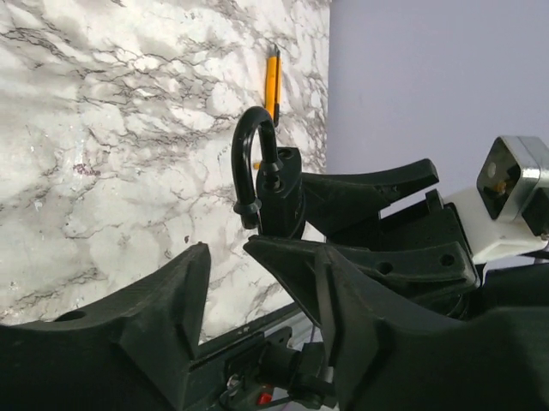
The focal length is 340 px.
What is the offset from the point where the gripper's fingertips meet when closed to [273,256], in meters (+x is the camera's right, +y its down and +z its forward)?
(0.004, 0.009, 0.051)

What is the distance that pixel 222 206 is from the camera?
47.4cm

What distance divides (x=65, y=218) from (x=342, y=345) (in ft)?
0.912

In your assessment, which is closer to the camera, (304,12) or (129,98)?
(129,98)

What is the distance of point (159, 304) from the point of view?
8.9 cm

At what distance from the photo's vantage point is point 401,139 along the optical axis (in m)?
0.753

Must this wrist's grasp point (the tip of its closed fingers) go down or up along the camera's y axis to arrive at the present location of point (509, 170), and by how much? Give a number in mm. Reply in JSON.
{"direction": "up", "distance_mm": 41}

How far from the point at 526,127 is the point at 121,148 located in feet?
2.352

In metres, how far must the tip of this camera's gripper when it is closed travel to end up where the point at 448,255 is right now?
0.105

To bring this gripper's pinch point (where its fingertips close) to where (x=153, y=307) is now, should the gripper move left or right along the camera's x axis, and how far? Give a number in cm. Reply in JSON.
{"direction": "left", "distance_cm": 2.5}

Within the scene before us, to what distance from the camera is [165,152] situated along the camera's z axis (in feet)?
1.250

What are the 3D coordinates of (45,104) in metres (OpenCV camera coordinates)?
(-0.189, -0.086, 0.271)

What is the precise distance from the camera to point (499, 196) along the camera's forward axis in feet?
0.655

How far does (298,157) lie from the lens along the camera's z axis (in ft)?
0.694

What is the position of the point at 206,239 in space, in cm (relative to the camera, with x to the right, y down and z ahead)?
(-9.4, 3.9, 44.6)

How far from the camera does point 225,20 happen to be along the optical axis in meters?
0.468

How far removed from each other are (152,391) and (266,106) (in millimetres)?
525

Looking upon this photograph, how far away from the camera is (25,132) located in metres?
0.259

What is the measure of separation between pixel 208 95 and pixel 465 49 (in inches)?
22.86

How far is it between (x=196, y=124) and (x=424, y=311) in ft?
1.296

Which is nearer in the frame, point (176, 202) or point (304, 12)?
point (176, 202)

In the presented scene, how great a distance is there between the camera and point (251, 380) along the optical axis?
0.529 metres

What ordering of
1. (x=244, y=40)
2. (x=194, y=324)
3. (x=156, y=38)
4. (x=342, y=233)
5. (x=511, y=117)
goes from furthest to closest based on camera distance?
(x=511, y=117)
(x=244, y=40)
(x=156, y=38)
(x=342, y=233)
(x=194, y=324)

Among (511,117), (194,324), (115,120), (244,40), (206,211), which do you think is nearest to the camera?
(194,324)

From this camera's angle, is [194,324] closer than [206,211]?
Yes

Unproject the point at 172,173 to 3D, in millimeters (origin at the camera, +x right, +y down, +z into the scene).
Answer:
(-122, -42, 392)

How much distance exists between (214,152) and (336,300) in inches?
14.87
